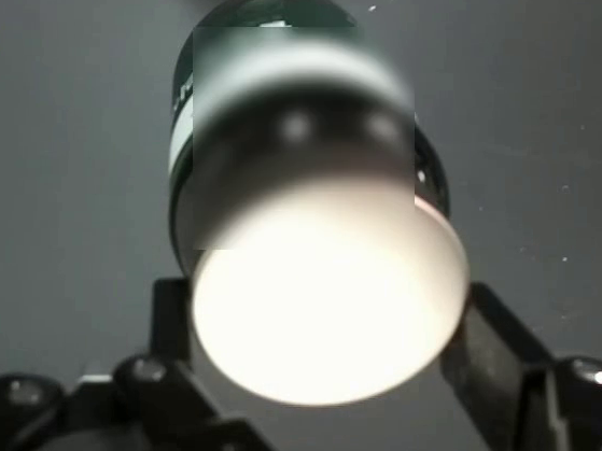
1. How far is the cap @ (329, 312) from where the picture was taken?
I'd estimate 160 mm.
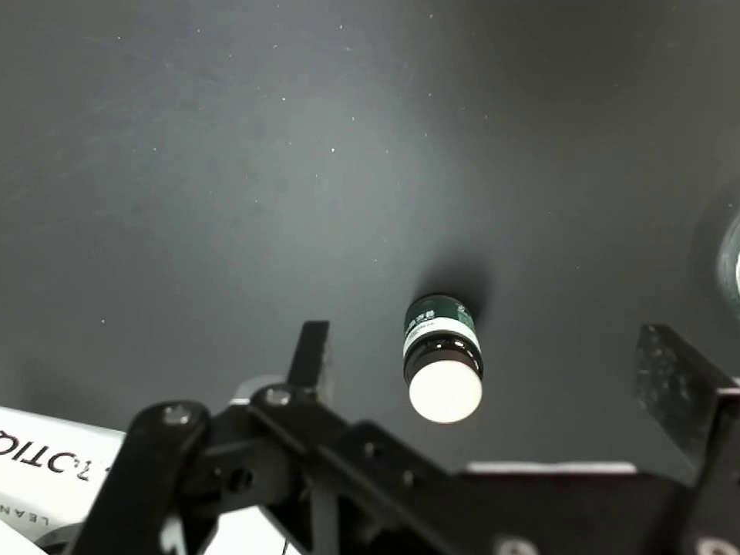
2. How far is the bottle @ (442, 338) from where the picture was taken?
I'd estimate 441 mm.
